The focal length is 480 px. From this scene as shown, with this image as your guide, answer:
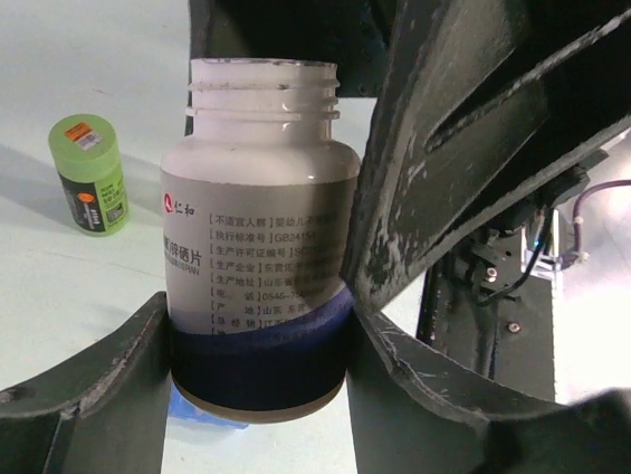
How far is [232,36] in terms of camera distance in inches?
6.51

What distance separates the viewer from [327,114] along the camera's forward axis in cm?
10.9

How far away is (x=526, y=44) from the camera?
109mm

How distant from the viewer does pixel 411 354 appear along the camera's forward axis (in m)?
0.10

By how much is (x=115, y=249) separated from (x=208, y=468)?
0.20m

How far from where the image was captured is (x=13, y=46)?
0.52 metres

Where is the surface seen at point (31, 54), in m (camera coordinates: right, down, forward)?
(-0.325, -0.209, 0.521)

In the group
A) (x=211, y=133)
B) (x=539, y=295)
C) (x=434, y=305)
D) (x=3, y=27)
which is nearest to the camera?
(x=211, y=133)

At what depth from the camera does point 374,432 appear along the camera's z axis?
0.351 ft

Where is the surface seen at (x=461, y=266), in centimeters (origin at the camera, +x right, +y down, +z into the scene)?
(14.2, 2.9, 48.7)

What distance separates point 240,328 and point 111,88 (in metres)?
0.50

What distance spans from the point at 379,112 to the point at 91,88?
1.682 feet

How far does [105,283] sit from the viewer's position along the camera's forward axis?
0.40m

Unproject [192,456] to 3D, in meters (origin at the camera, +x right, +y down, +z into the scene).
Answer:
(-0.092, 0.164, 0.349)

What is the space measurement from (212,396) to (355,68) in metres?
0.12

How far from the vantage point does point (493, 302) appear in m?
0.48

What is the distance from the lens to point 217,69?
9.9 centimetres

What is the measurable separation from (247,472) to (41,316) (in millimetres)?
207

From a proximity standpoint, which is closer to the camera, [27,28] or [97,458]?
[97,458]

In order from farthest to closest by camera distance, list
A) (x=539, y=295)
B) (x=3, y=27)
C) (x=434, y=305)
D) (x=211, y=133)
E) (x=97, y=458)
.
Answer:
(x=3, y=27), (x=539, y=295), (x=434, y=305), (x=211, y=133), (x=97, y=458)

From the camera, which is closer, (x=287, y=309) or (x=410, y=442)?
(x=410, y=442)

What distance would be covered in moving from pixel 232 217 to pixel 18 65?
0.55 metres

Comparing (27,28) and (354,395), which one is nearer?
(354,395)
